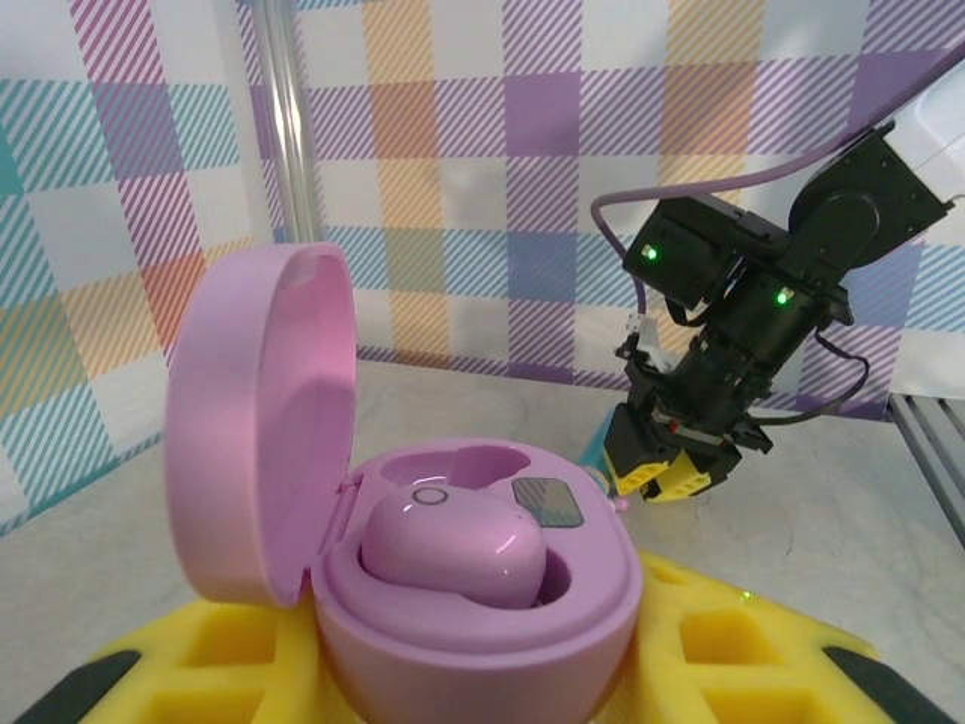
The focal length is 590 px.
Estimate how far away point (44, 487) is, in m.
0.537
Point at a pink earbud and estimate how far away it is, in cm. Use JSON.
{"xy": [453, 551], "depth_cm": 6.3}
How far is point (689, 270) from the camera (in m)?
0.389
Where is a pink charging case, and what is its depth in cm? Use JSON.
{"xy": [468, 604], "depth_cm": 5.9}
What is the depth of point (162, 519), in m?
0.490
